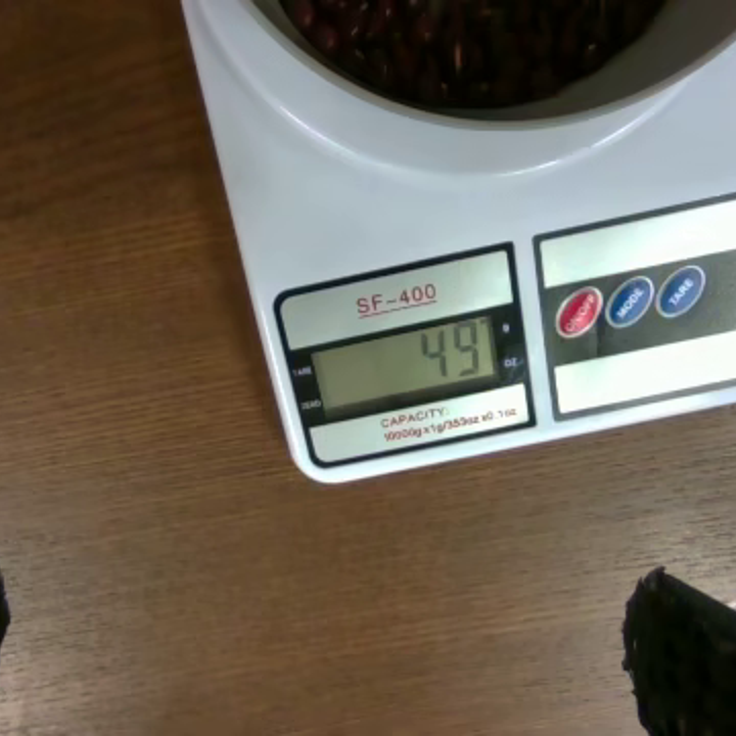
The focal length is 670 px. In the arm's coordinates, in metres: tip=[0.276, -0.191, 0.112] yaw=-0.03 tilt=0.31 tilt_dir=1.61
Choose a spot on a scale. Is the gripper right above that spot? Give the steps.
Scale: at (524, 266)
Going straight down, the gripper lands at: (333, 430)
Offset right in the picture ≈ 0.053 m
Offset up in the picture ≈ 0.049 m
Picture right, in the arm's axes = (cos(yaw), sin(yaw)) = (cos(-0.03), sin(-0.03)) = (1.000, -0.030)
Picture up, in the arm's axes = (-sin(yaw), cos(yaw)) = (0.030, 1.000)
Move = offset right × picture right + offset up × picture up = 0.053 × (1.000, -0.030) + 0.049 × (0.030, 1.000) = (0.054, 0.047) m
Goal = tip + move = (0.276, -0.191) + (0.054, 0.047) = (0.330, -0.144) m
Distance to move = √(0.054² + 0.047²) = 0.072 m
Lined up (within 0.02 m)? 0.072 ≥ 0.02, so no
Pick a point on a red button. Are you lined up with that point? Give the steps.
Red button: at (583, 305)
Going straight down, the gripper lands at: (333, 430)
Offset right in the picture ≈ 0.071 m
Offset up in the picture ≈ 0.038 m
Picture right, in the arm's axes = (cos(yaw), sin(yaw)) = (cos(-0.03), sin(-0.03)) = (1.000, -0.030)
Picture up, in the arm's axes = (-sin(yaw), cos(yaw)) = (0.030, 1.000)
Move = offset right × picture right + offset up × picture up = 0.071 × (1.000, -0.030) + 0.038 × (0.030, 1.000) = (0.072, 0.036) m
Goal = tip + move = (0.276, -0.191) + (0.072, 0.036) = (0.348, -0.155) m
Distance to move = √(0.072² + 0.036²) = 0.080 m
Lined up (within 0.02 m)? 0.080 ≥ 0.02, so no
